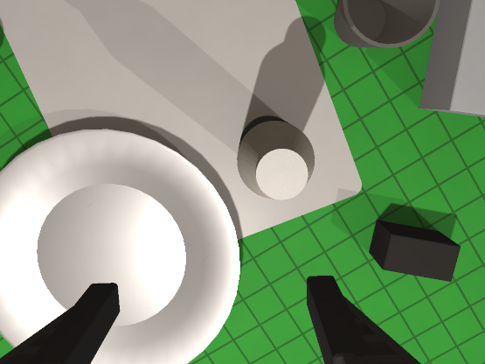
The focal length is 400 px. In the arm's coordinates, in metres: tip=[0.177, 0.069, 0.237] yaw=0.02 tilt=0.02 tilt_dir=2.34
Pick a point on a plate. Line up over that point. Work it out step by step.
Plate: pixel (107, 234)
Going straight down, the gripper lands at: (236, 165)
Error right in the image: about -0.132 m
Error up in the image: about -0.066 m
Image right, in the arm's axes = (cos(yaw), sin(yaw)) = (cos(0.02), sin(0.02)) = (1.000, 0.020)
Image up, in the arm's axes = (-sin(yaw), cos(yaw)) = (-0.020, 1.000)
Move = error right * image right + error up * image up = -0.132 * (1.000, 0.020) + (-0.066) * (-0.020, 1.000) = (-0.131, -0.069) m
New position = tip + move = (0.177, 0.069) + (-0.131, -0.069) = (0.046, 0.000) m
Distance to move = sqrt((-0.131)^2 + (-0.069)^2) = 0.148 m
Lined up before moving (within 0.02 m)? 0.148 >= 0.02, so no
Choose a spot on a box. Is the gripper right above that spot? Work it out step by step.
Box: pixel (413, 250)
Going straight down, the gripper lands at: (236, 165)
Error right in the image: about 0.161 m
Error up in the image: about -0.077 m
Image right, in the arm's axes = (cos(yaw), sin(yaw)) = (cos(0.02), sin(0.02)) = (1.000, 0.020)
Image up, in the arm's axes = (-sin(yaw), cos(yaw)) = (-0.020, 1.000)
Move = error right * image right + error up * image up = 0.161 * (1.000, 0.020) + (-0.077) * (-0.020, 1.000) = (0.163, -0.074) m
New position = tip + move = (0.177, 0.069) + (0.163, -0.074) = (0.340, -0.005) m
Distance to move = sqrt(0.163^2 + (-0.074)^2) = 0.179 m
Lined up (within 0.02 m)? 0.179 >= 0.02, so no
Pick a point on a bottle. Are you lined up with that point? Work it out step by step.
Bottle: pixel (277, 162)
Going straight down, the gripper lands at: (236, 165)
Error right in the image: about 0.030 m
Error up in the image: about 0.028 m
Image right, in the arm's axes = (cos(yaw), sin(yaw)) = (cos(0.02), sin(0.02)) = (1.000, 0.020)
Image up, in the arm's axes = (-sin(yaw), cos(yaw)) = (-0.020, 1.000)
Move = error right * image right + error up * image up = 0.030 * (1.000, 0.020) + 0.028 * (-0.020, 1.000) = (0.029, 0.029) m
New position = tip + move = (0.177, 0.069) + (0.029, 0.029) = (0.206, 0.098) m
Distance to move = sqrt(0.029^2 + 0.029^2) = 0.041 m
Lined up (within 0.02 m)? 0.041 >= 0.02, so no
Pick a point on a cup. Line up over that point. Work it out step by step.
Cup: pixel (387, 0)
Going straight down, the gripper lands at: (236, 165)
Error right in the image: about 0.143 m
Error up in the image: about 0.149 m
Image right, in the arm's axes = (cos(yaw), sin(yaw)) = (cos(0.02), sin(0.02)) = (1.000, 0.020)
Image up, in the arm's axes = (-sin(yaw), cos(yaw)) = (-0.020, 1.000)
Move = error right * image right + error up * image up = 0.143 * (1.000, 0.020) + 0.149 * (-0.020, 1.000) = (0.140, 0.152) m
New position = tip + move = (0.177, 0.069) + (0.140, 0.152) = (0.317, 0.221) m
Distance to move = sqrt(0.140^2 + 0.152^2) = 0.207 m
Lined up before moving (within 0.02 m)? 0.207 >= 0.02, so no
